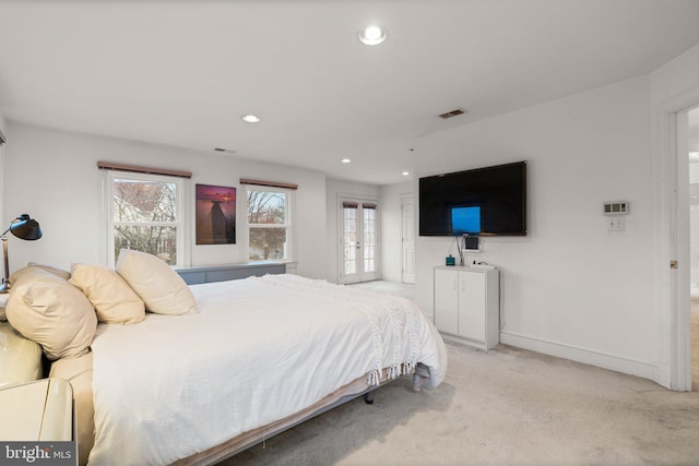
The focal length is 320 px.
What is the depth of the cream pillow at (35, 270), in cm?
201.6
